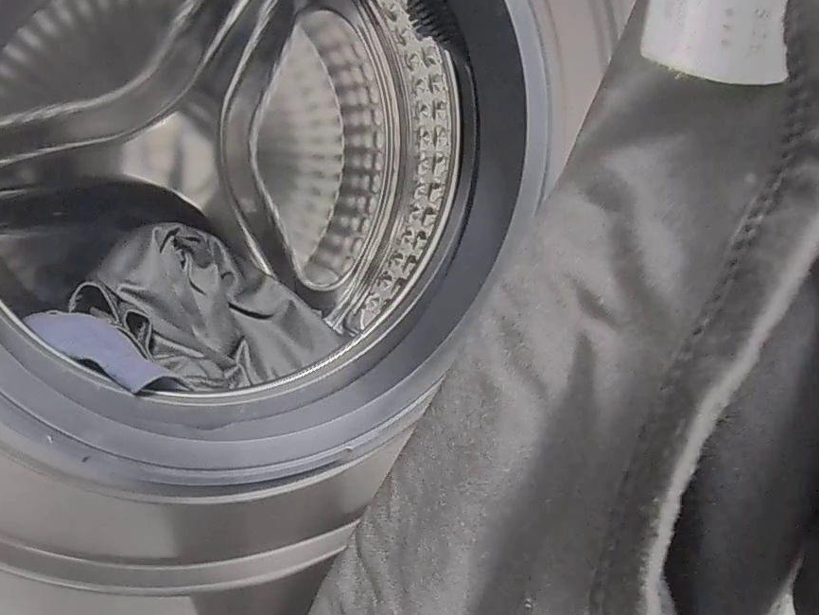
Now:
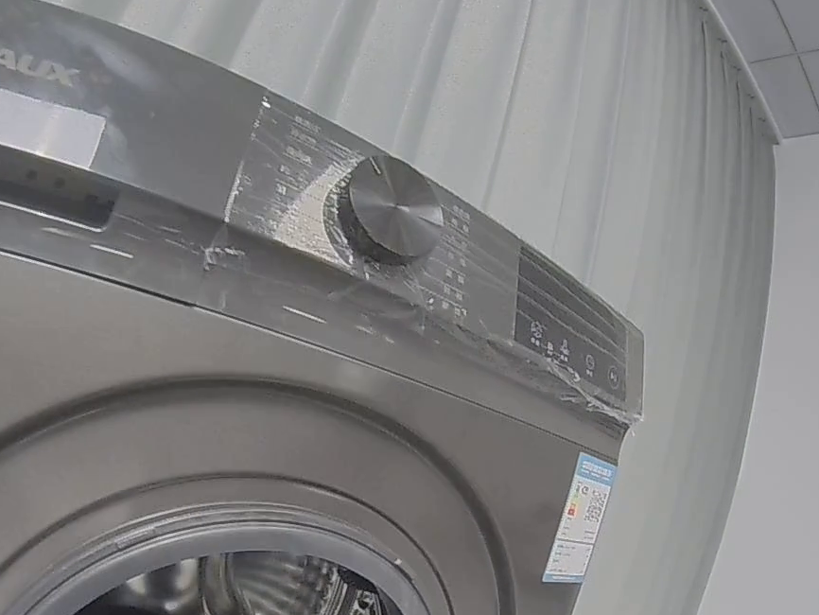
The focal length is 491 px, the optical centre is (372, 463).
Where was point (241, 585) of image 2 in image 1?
[267, 175]
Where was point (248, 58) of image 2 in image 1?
out of view
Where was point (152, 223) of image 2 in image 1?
out of view
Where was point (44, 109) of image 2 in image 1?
out of view
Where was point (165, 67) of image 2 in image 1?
out of view
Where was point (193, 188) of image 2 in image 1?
out of view
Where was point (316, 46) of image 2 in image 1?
out of view
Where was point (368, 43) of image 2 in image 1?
out of view
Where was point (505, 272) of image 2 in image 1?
out of view
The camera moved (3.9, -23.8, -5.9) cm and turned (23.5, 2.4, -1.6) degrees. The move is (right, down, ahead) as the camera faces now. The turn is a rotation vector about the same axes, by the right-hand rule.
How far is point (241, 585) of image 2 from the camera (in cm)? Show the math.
In image 1: (267, 175)
Lens distortion: too large to triangulate
Estimated depth: about 57.5 cm
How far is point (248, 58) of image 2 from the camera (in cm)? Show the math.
In image 1: out of view, so can't triangulate
Estimated depth: about 64.9 cm
